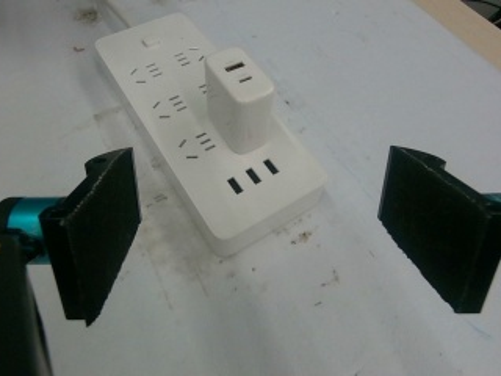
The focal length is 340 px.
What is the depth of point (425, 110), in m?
0.294
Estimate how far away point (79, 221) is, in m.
0.076
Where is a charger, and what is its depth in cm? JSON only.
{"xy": [241, 102], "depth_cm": 19.2}
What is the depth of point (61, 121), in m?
0.280
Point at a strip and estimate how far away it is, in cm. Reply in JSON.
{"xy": [176, 71], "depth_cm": 27.0}
